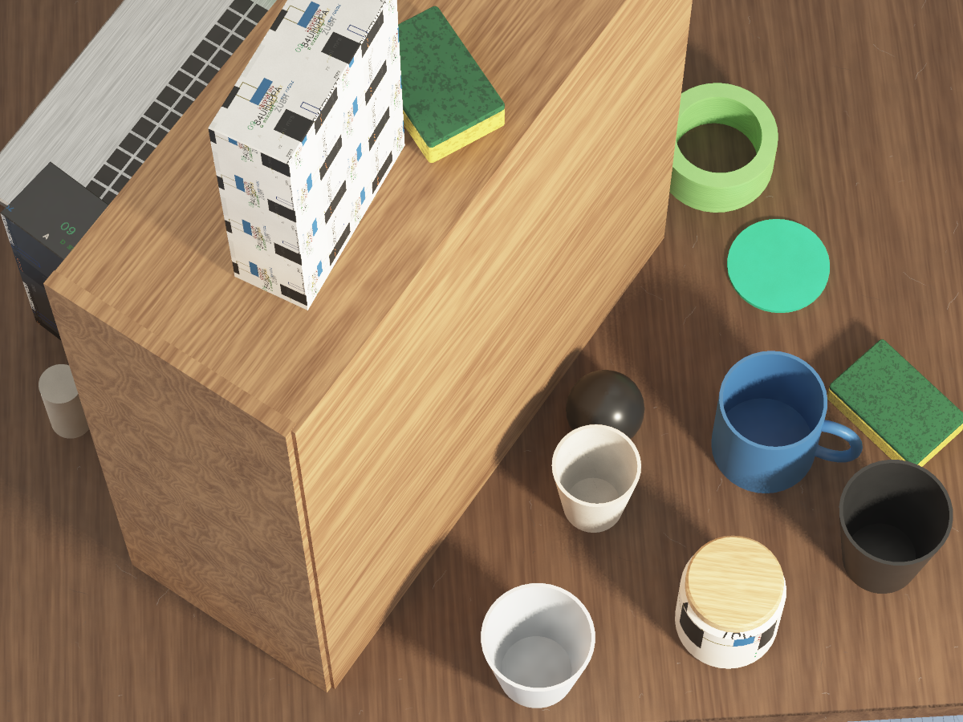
**check: width of the mug at (x=774, y=423) < 7 cm? Reply YES or NO.**
NO

**What would you say the width of the jar at (x=730, y=602) is (centimeters)?**
8 cm

**Could you figure out which of the sponge at (x=443, y=87) and the jar at (x=730, y=602) is farther away?**
the jar

**camera to the mug at (x=774, y=423) distance pls
Report lengths in centimeters.**
253 cm

